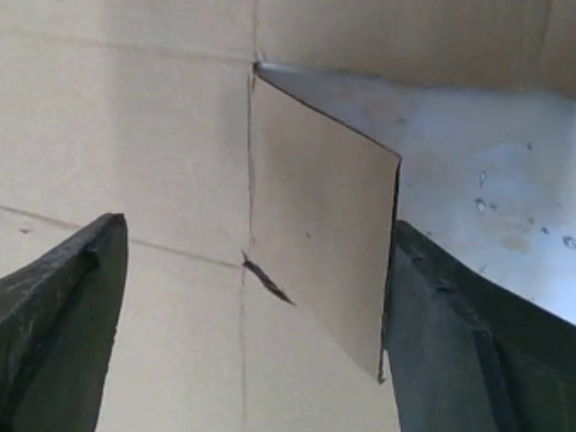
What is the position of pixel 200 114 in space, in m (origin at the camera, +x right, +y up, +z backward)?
(-0.023, 0.027, -0.177)

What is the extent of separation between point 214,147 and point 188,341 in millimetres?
70

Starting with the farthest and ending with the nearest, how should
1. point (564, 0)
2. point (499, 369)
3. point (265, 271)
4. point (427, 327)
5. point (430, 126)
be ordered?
1. point (265, 271)
2. point (430, 126)
3. point (564, 0)
4. point (427, 327)
5. point (499, 369)

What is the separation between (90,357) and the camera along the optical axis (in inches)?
4.76

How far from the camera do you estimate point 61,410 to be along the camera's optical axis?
0.104 meters

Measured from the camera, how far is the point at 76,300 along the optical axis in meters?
0.110

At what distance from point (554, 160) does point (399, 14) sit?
0.153 feet

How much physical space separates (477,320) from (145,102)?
119 millimetres

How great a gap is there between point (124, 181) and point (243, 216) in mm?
38

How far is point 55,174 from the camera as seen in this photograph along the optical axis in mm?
207

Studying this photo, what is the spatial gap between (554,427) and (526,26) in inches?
3.78

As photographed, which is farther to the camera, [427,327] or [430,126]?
[430,126]

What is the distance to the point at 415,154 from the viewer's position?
16.0cm

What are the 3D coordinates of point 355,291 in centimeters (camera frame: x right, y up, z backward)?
(1.6, -1.8, -16.5)

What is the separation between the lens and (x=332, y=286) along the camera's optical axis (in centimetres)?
17.2

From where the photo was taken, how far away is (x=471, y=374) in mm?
89

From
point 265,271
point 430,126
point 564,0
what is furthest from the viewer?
point 265,271

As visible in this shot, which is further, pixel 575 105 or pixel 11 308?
pixel 575 105

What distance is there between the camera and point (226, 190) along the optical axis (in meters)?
0.185

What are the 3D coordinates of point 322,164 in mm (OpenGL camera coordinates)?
(8, 12, -160)

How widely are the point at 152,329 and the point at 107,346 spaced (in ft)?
0.283

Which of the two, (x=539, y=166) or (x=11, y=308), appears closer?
(x=11, y=308)

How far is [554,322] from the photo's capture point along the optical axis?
3.65 inches
